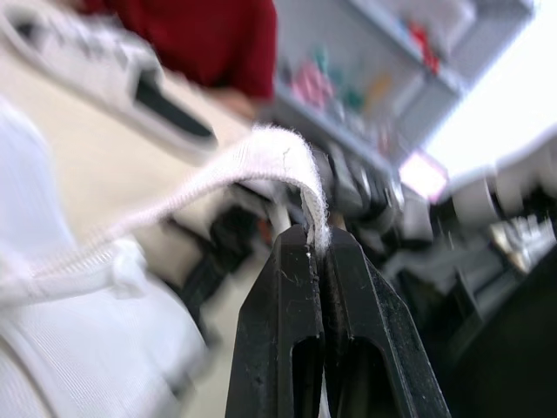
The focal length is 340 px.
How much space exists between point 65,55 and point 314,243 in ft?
1.388

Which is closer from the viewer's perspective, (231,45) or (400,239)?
(400,239)

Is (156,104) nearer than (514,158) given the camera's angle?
No

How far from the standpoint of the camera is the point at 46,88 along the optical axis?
365mm

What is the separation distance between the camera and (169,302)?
18.5 centimetres

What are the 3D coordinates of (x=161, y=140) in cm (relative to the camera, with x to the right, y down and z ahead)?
(-14.6, -8.6, 42.3)

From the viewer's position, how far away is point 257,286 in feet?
0.228

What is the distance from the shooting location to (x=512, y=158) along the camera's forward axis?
0.327 meters

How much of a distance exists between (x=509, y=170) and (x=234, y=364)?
0.350 m

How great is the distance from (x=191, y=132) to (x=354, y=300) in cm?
41.7

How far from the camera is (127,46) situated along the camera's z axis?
1.288 feet

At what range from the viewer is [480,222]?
0.331m

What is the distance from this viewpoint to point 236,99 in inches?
35.54

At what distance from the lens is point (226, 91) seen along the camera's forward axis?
90.2 centimetres

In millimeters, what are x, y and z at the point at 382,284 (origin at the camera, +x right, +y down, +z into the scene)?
(21, 15, 70)

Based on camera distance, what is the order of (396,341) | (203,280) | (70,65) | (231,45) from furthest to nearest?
1. (231,45)
2. (70,65)
3. (203,280)
4. (396,341)

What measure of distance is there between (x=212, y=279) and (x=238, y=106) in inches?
28.33
